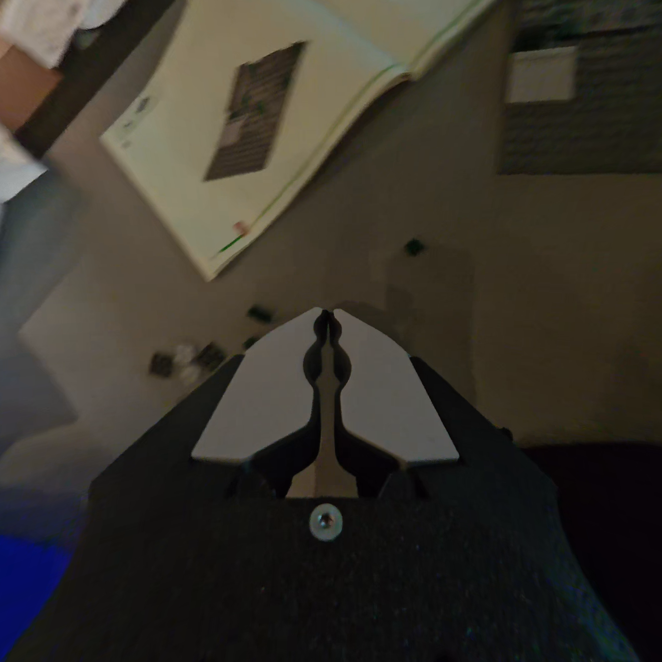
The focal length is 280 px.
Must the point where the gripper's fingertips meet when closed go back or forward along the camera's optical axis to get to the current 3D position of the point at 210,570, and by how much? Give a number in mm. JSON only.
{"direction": "back", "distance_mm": 101}

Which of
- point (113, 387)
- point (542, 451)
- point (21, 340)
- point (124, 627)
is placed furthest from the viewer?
point (21, 340)

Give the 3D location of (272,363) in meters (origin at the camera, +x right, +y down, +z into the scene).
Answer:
(-0.019, 0.011, 0.091)

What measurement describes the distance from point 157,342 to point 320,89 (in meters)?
0.21

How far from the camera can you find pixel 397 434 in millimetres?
69

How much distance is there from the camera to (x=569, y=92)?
0.16 meters

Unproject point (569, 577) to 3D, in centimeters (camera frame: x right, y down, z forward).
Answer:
(4.0, 4.1, 4.7)

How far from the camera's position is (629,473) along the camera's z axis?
0.13m

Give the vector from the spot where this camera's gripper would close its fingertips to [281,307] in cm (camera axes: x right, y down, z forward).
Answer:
(-3.3, -0.7, 4.7)

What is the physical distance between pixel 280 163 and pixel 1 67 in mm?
344

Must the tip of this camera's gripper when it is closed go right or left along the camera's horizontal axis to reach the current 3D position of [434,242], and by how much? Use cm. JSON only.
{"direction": "right", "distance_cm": 6.5}

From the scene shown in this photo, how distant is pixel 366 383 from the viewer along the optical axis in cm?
8.4

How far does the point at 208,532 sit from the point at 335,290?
0.15 meters

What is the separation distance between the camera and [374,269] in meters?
0.18

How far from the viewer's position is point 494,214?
0.17m

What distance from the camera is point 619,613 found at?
4.98 inches

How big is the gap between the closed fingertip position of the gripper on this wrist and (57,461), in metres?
0.25

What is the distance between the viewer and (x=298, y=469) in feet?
0.24

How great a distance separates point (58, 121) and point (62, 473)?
0.31m

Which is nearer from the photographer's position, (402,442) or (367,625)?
(367,625)

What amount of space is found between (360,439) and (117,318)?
23.4 centimetres

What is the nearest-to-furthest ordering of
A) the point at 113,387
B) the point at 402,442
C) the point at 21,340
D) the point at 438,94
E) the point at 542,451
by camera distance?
the point at 402,442 → the point at 542,451 → the point at 438,94 → the point at 113,387 → the point at 21,340

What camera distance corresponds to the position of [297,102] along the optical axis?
0.19 meters

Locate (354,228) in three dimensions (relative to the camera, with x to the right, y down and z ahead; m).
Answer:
(0.016, -0.068, 0.185)

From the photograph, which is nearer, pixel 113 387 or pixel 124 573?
pixel 124 573

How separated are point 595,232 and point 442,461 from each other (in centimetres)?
17.3

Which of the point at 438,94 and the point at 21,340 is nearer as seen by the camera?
the point at 438,94
